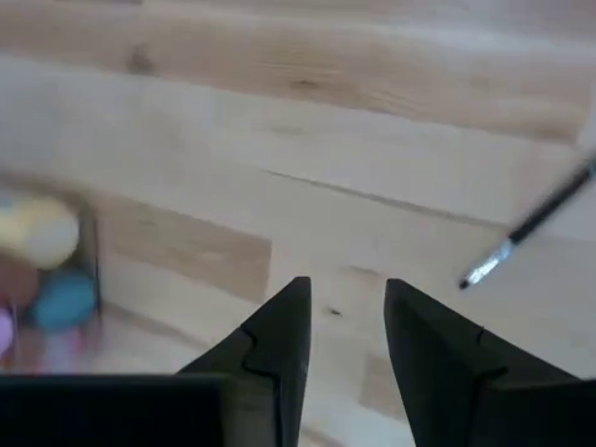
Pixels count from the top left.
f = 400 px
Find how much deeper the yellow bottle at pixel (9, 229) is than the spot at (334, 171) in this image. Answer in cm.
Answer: 5.5 cm.
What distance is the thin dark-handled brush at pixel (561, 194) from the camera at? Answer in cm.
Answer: It's about 18.6 cm away.
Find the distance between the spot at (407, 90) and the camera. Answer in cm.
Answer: Estimated at 20.5 cm.
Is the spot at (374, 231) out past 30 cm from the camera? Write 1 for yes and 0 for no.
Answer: 0
